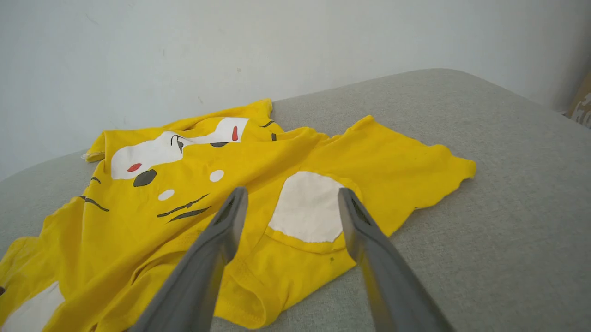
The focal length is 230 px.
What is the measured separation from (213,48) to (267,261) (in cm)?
51.6

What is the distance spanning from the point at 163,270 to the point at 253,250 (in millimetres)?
73

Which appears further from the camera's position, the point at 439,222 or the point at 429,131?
the point at 429,131

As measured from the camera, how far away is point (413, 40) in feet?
1.72

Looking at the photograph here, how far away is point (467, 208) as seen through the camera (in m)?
0.17

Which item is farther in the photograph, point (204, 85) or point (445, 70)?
point (204, 85)

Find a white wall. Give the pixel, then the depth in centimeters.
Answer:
(277, 42), 51.8 centimeters

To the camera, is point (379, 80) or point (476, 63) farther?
point (476, 63)

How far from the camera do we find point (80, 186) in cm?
32.5

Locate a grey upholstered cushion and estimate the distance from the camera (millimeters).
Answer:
[508, 162], 201 millimeters

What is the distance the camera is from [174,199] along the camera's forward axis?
235mm

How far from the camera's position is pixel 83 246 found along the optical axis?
0.21 m

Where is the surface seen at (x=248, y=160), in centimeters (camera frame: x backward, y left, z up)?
(-24.9, 5.0, 0.5)

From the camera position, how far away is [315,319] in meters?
0.14

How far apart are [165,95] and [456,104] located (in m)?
0.62

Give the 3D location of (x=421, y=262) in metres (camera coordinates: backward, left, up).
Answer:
(-0.154, -0.087, -0.067)

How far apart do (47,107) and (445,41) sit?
40.66 inches

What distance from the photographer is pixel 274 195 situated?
0.21 metres

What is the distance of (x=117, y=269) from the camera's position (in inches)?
6.88
